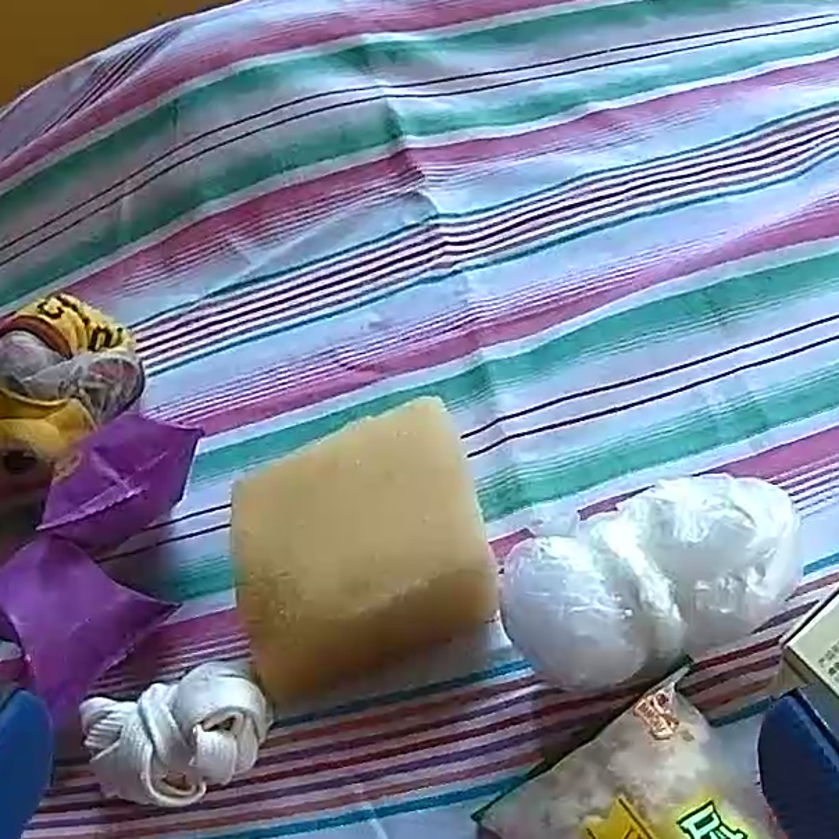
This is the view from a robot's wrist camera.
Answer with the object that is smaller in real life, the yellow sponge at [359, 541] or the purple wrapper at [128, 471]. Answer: the purple wrapper
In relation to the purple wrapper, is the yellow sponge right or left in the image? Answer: right
